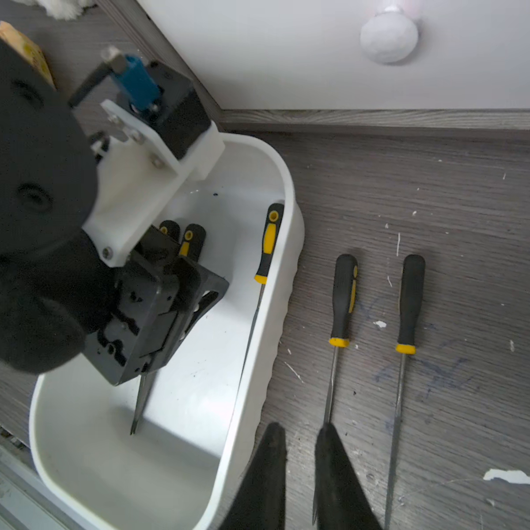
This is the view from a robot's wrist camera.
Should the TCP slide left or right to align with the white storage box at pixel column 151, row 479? Left, as far as I can tell.
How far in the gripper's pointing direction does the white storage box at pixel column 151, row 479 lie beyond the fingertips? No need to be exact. Around 0.07 m to go.
